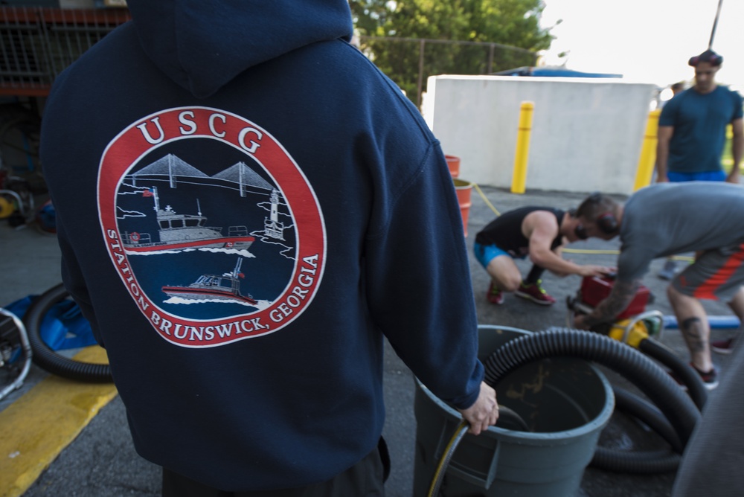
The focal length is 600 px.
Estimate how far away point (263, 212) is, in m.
1.212
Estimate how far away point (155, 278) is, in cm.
126.0
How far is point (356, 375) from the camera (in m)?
1.317
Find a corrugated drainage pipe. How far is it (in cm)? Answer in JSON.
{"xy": [605, 358], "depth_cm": 186.0}
